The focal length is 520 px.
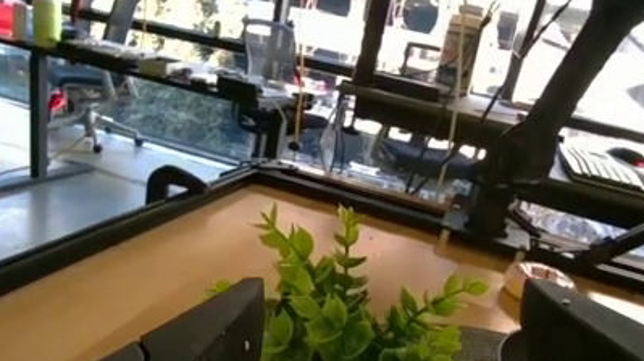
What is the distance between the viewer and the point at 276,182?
2.795 feet

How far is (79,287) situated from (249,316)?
0.435m

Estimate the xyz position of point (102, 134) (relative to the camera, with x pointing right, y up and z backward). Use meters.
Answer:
(-1.726, 0.357, -4.241)

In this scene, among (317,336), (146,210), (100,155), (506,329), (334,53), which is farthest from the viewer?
(100,155)

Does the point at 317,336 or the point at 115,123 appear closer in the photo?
the point at 317,336

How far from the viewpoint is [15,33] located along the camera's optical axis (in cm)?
259.2

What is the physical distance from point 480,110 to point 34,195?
9.179ft

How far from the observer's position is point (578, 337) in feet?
0.266

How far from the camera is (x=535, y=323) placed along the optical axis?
98mm

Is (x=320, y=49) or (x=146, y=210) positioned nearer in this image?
(x=146, y=210)

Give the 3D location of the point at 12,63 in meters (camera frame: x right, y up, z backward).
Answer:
(-2.425, 0.912, -4.272)

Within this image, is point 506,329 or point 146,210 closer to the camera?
point 506,329

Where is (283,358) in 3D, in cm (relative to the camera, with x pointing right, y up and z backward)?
(-1.5, -7.1, -20.6)

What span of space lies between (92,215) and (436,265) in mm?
2691

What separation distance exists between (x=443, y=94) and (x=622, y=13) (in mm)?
571

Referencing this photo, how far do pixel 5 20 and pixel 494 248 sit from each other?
269.1 centimetres

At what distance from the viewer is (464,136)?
1062 mm

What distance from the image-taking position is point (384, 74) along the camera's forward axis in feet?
3.937

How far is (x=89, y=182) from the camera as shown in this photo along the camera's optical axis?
343.3cm

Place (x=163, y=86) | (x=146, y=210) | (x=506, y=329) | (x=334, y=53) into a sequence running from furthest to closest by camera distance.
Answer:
(x=334, y=53) > (x=163, y=86) > (x=146, y=210) > (x=506, y=329)

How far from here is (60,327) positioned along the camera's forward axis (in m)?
0.408

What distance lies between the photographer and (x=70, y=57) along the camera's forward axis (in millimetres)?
2478

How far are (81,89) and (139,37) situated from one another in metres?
0.609
